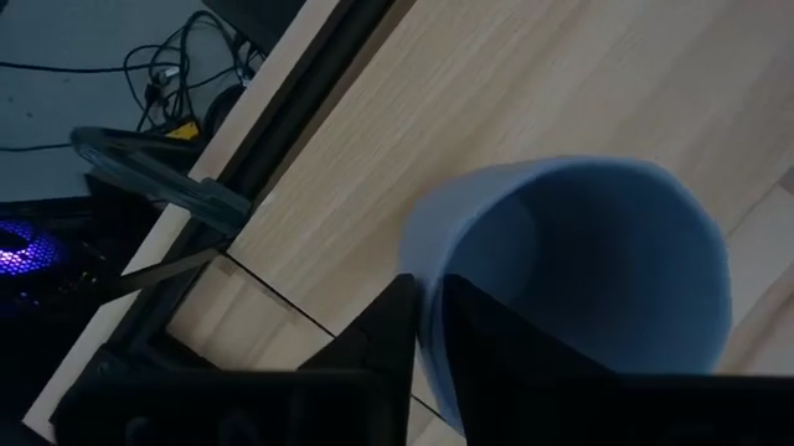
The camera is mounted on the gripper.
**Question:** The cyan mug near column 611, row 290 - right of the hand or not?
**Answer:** yes

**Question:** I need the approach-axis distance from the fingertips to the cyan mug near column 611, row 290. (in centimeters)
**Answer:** 2.8

